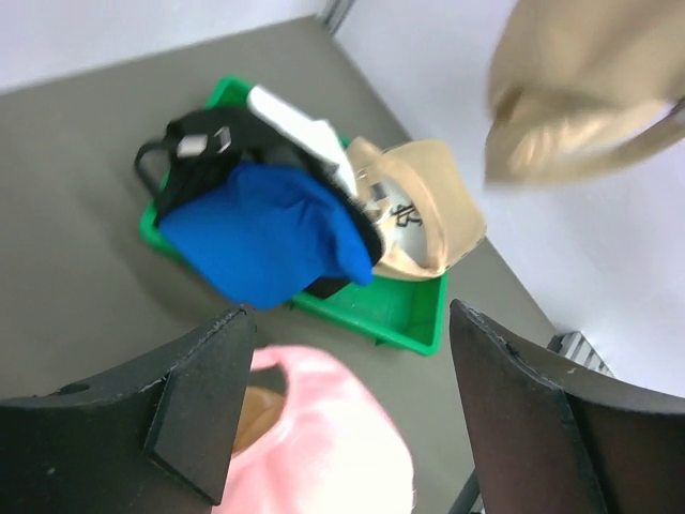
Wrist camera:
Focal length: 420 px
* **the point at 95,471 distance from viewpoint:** 61 mm
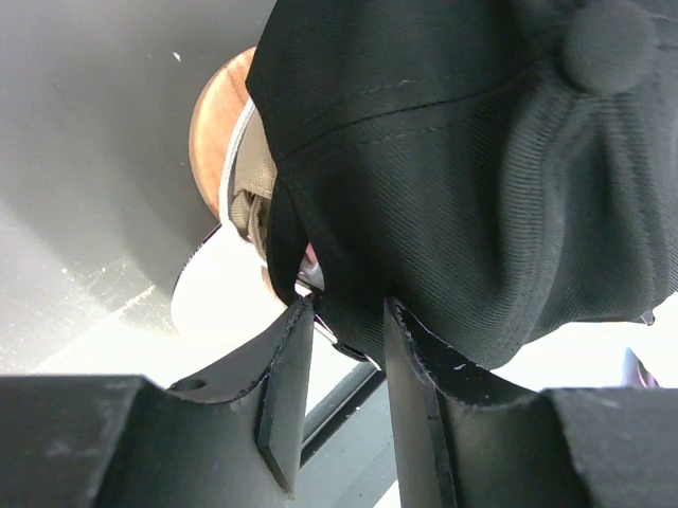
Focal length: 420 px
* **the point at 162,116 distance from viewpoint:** 273 mm
